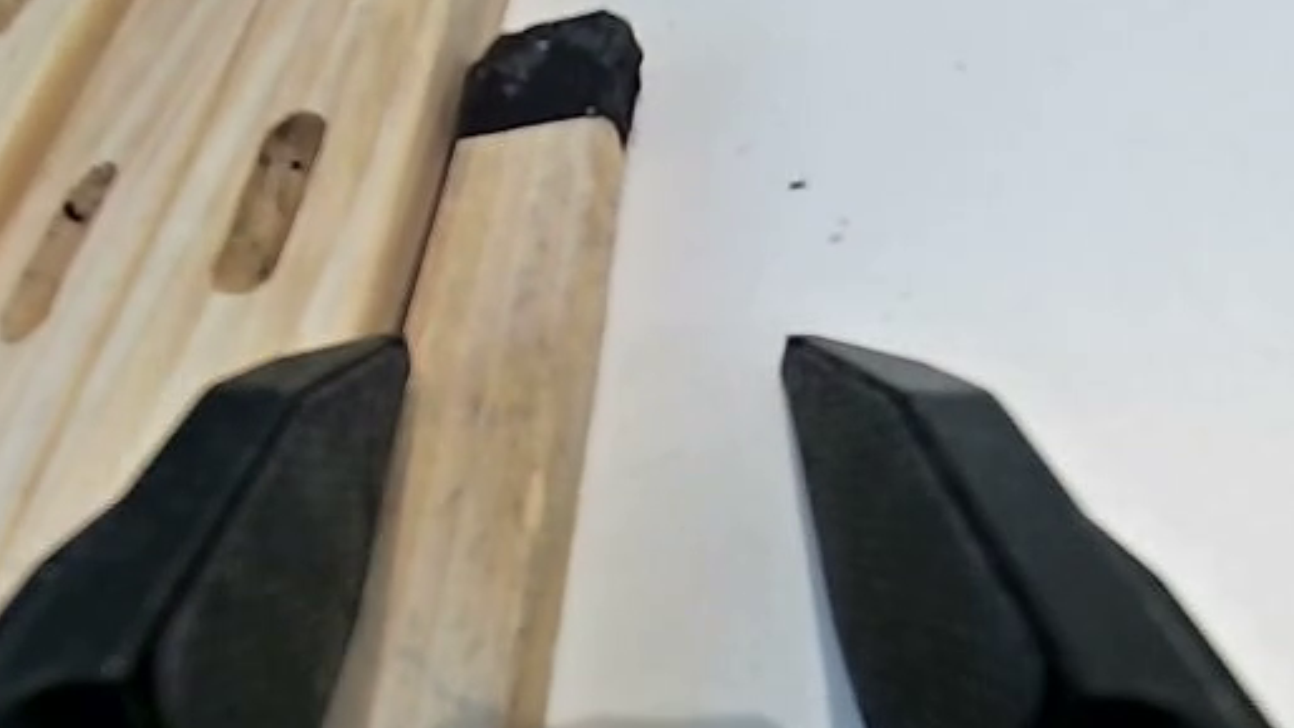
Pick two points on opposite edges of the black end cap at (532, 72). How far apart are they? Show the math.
Physical size ≈ 2.8 cm
Edge pixels: (472, 70), (638, 77)
Apparent size = √((638 - 472)² + (77 - 70)²) = 166 px
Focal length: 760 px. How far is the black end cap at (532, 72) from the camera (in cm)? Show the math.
Distance = focal length · physical size / apparent size = 760 · 2.8 / 166 = 12.8 cm
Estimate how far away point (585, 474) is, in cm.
10.1
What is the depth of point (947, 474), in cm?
6.4
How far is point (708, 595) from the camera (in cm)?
8.9
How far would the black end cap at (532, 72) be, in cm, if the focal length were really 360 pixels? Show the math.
Distance = focal length · physical size / apparent size = 360 · 2.8 / 166 = 6.1 cm
